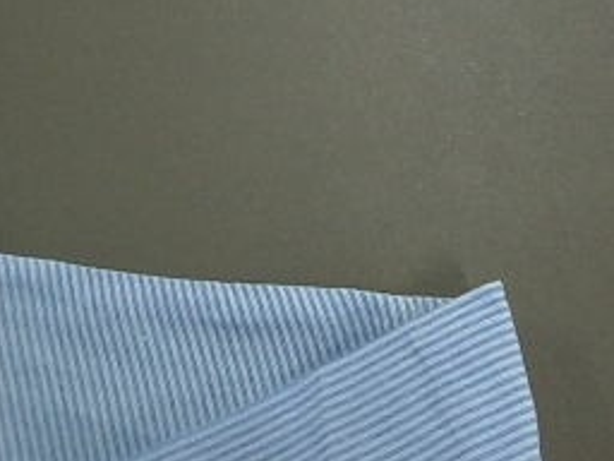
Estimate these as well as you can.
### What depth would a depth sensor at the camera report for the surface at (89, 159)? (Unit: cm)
approx. 30 cm

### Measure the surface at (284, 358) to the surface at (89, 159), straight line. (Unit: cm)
approx. 8 cm

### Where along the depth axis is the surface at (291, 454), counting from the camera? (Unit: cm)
approx. 28 cm

